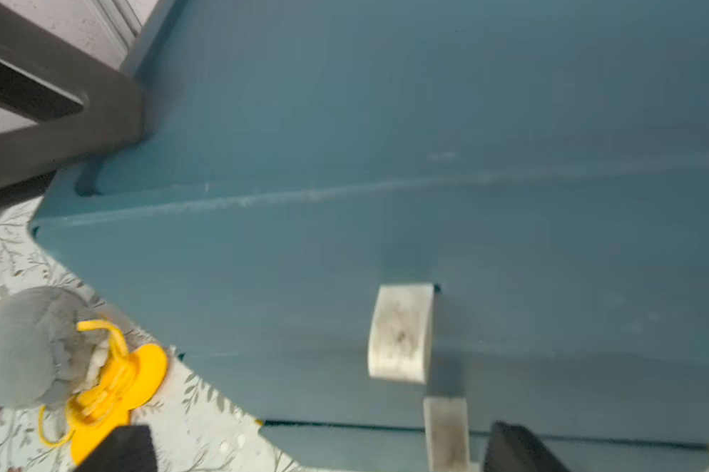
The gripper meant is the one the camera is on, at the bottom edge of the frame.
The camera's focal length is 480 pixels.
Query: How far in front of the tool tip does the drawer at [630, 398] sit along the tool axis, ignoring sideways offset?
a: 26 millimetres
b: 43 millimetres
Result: b: 43 millimetres
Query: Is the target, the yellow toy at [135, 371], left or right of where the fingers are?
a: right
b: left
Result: b: left
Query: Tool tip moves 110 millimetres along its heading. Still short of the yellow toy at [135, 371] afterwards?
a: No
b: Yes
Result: b: Yes
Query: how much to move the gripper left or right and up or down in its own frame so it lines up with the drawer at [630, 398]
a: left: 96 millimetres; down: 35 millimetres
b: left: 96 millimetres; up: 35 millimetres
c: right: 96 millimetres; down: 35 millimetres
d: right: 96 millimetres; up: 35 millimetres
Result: c: right: 96 millimetres; down: 35 millimetres
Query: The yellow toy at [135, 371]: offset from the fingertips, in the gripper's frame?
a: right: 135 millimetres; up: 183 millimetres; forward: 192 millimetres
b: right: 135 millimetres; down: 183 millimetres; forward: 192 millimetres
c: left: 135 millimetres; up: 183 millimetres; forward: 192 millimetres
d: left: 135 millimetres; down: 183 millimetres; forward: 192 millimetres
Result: d: left: 135 millimetres; down: 183 millimetres; forward: 192 millimetres
